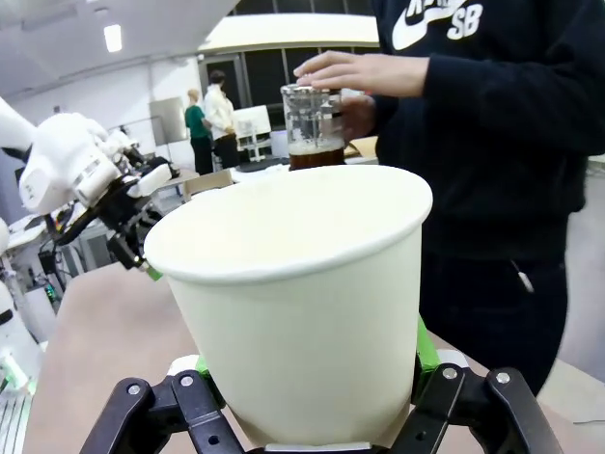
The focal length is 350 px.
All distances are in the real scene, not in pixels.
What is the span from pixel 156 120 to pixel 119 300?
19.411 ft

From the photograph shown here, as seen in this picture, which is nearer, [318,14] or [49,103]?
[49,103]

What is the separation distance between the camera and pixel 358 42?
6.564 m

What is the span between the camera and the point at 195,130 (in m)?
4.536

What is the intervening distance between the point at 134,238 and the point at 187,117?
446.3 cm

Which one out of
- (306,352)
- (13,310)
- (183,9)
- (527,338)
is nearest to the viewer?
(306,352)

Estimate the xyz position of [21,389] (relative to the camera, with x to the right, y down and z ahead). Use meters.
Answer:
(-0.664, 0.380, 0.570)

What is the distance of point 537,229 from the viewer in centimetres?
39.0

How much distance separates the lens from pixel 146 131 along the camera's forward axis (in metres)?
5.748

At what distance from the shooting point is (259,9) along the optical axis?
5.666m

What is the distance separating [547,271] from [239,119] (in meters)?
4.991

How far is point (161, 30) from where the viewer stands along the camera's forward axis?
402.9 centimetres

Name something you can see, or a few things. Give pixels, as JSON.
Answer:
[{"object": "cup", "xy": [292, 254]}]

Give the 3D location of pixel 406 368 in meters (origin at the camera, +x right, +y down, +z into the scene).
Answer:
(0.030, 0.040, 0.091)

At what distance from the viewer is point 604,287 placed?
1704 mm

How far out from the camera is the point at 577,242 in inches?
92.46

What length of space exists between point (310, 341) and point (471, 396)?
0.180 feet

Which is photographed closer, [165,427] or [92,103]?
[165,427]
